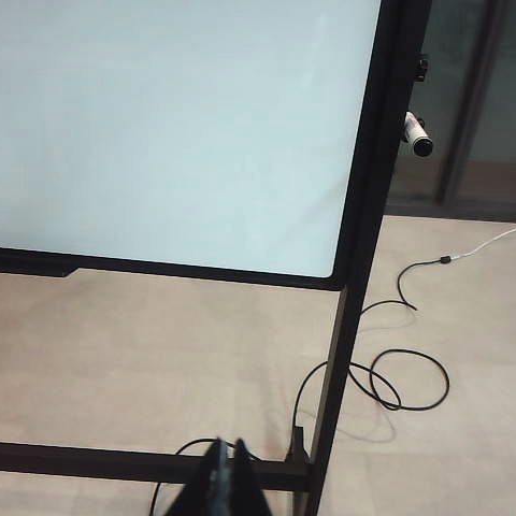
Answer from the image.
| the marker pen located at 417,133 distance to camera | 40 centimeters |
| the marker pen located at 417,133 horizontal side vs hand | right |
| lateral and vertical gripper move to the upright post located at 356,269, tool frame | right by 9 centimeters; down by 19 centimeters |
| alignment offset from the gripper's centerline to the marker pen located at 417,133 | right by 12 centimeters; down by 4 centimeters |
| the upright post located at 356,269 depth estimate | 50 centimeters |
